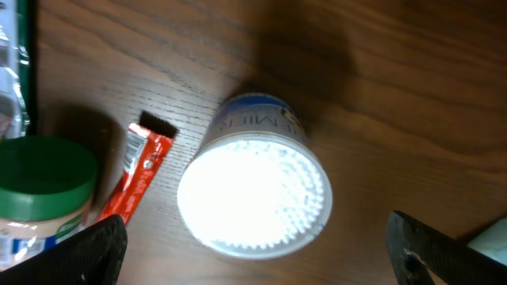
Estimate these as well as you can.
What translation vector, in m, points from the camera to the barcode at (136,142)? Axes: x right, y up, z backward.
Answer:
-0.087, -0.001, -0.194
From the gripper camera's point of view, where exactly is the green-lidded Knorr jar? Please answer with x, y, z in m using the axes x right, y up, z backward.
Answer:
-0.143, -0.017, -0.180
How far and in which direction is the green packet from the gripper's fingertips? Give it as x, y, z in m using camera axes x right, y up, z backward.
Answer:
-0.152, 0.105, -0.069
